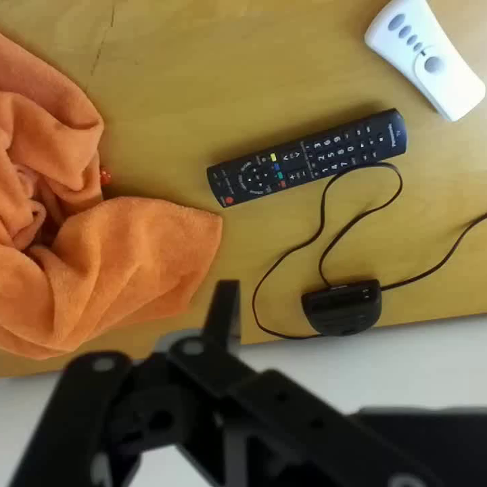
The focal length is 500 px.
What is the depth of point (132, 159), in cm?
54.2
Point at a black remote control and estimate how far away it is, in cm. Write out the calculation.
Location: (368, 139)
Edge pixels: (212, 189), (405, 128)
Apparent size = sqrt((405 - 212)^2 + (189 - 128)^2) = 202 px
True size: about 21.1 cm
Depth = focal length * true size / apparent size = 500 * 21.1 / 202 = 52.2 cm
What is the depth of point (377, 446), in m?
0.075
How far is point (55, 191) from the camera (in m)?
0.510
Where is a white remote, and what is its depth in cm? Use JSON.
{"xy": [407, 39], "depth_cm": 44.9}
